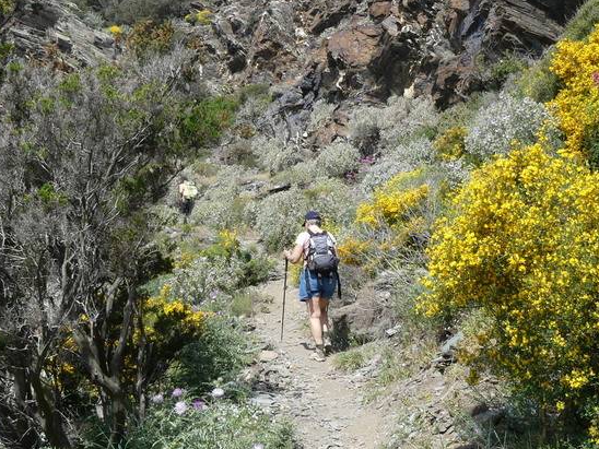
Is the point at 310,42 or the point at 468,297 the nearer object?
the point at 468,297

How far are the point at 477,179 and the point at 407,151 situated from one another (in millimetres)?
10568

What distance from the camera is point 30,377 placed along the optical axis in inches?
181

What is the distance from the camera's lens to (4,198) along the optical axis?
15.8 feet

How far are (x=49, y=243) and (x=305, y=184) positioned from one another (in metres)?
13.4

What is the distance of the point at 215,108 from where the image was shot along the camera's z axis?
667cm

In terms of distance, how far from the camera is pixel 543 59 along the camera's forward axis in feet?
44.1

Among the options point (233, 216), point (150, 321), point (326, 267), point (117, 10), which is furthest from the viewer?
point (117, 10)

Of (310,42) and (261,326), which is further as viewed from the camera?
(310,42)

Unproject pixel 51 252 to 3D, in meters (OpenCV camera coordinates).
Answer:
(-1.85, 0.22, 4.94)

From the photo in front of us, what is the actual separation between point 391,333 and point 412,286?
2.08ft

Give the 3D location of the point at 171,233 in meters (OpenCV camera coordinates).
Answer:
(-2.91, 0.21, 14.78)

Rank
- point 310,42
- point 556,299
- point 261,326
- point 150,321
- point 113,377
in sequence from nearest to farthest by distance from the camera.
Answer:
point 556,299 < point 113,377 < point 150,321 < point 261,326 < point 310,42

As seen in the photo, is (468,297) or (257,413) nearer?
(468,297)

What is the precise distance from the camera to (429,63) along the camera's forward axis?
19.0 meters

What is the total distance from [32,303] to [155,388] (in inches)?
88.6

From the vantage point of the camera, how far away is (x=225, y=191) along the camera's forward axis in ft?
63.4

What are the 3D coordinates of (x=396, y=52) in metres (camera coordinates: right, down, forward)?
(3.16, -5.54, 20.30)

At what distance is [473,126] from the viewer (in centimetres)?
1185

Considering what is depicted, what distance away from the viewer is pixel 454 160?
11.0 meters

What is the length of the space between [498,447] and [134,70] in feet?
16.1

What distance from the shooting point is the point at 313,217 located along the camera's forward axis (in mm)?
8586

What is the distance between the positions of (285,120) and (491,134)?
1413 centimetres
